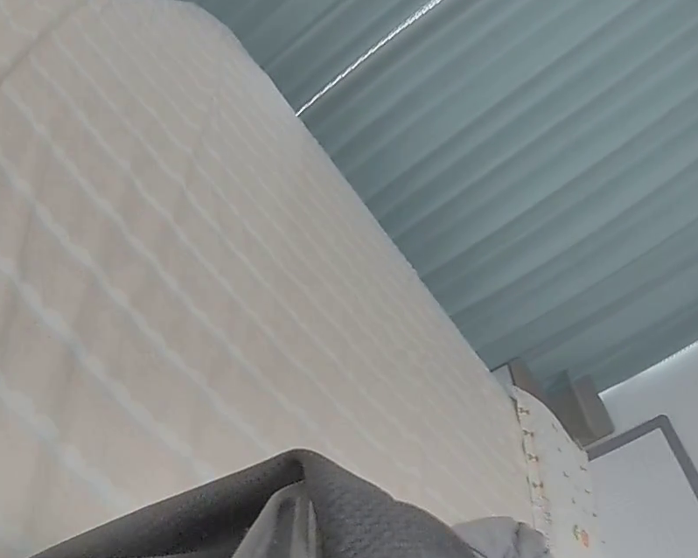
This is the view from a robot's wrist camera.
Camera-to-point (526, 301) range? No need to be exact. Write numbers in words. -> one hundred seventy-two centimetres
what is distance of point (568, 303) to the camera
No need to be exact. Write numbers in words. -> one hundred seventy centimetres
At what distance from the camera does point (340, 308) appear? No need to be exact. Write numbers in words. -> eighty-one centimetres
